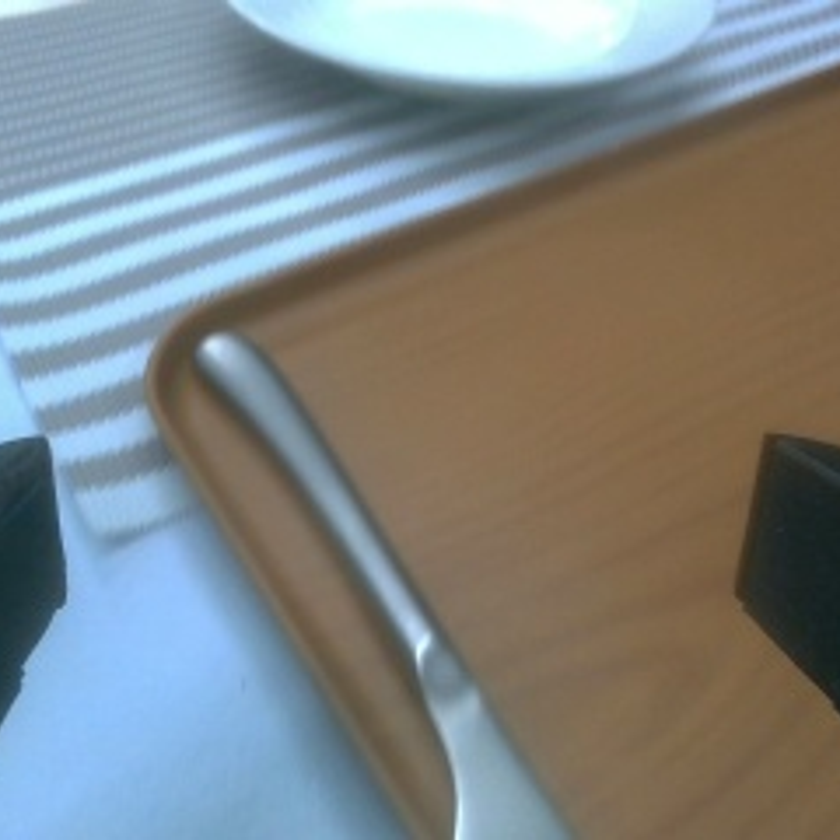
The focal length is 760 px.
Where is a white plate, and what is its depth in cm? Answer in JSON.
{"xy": [446, 47], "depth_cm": 33.5}
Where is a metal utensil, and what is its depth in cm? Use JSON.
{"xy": [502, 806], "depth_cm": 14.3}
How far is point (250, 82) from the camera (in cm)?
32.2
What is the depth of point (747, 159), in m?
0.29
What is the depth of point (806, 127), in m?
0.30
